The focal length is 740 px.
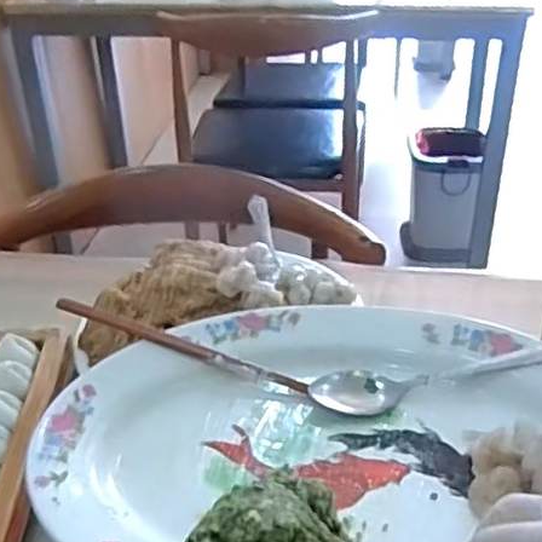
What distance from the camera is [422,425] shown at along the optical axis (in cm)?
45.5

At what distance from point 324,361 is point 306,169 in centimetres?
139.5

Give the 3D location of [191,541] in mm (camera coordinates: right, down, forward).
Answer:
(-38, 129, 348)

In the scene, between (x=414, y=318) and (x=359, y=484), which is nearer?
(x=359, y=484)

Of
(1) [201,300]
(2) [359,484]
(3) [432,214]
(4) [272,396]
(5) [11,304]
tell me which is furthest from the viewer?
(3) [432,214]

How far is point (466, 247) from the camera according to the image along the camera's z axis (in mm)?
2031

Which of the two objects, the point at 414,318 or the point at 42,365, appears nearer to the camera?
the point at 414,318

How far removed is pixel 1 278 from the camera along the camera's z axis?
0.823 m

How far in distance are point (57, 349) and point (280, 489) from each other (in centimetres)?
30.0

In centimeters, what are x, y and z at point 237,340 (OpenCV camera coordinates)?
(-2.3, 4.8, 50.8)

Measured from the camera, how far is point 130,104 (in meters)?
2.776

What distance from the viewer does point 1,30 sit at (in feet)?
5.988

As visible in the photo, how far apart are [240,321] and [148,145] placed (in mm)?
2485

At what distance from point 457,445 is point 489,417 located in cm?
2.9

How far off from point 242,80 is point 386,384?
2111 mm

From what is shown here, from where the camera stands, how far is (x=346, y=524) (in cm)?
39.4

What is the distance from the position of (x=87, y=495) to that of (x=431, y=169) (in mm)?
1821

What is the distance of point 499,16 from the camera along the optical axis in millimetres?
1680

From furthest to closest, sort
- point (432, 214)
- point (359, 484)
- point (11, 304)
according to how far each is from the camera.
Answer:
point (432, 214) → point (11, 304) → point (359, 484)

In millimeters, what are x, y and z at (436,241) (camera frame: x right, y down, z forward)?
(471, -83, 2129)

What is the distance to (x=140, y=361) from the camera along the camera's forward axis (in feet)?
1.612

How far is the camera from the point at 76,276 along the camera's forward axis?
2.721ft

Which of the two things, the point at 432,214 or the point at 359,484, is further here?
the point at 432,214
